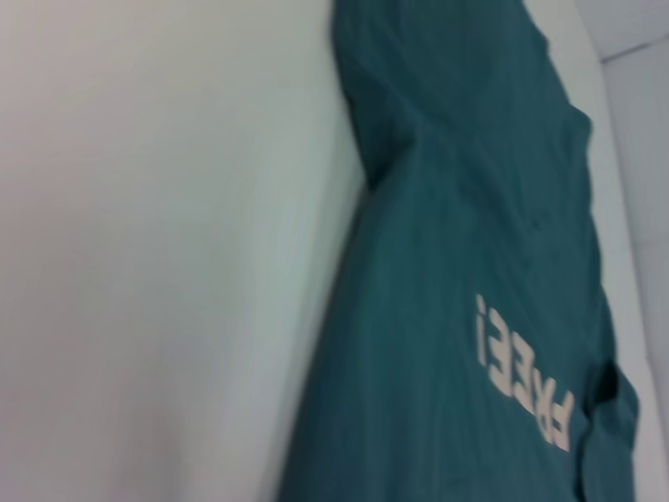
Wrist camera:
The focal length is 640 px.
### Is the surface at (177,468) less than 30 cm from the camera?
Yes

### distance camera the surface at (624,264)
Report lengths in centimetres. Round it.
92 cm

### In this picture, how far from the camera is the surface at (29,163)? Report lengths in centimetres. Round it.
17 cm

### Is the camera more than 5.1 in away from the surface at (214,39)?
Yes

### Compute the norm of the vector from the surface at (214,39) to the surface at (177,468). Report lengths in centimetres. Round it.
16 cm

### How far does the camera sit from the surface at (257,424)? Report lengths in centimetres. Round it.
22 cm

